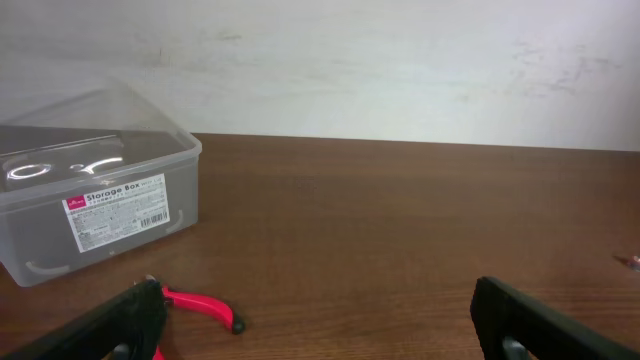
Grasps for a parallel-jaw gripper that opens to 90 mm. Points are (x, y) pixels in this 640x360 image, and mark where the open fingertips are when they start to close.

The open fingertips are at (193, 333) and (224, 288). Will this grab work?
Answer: Yes

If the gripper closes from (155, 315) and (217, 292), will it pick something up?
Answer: No

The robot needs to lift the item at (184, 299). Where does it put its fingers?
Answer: [[196, 325], [220, 295]]

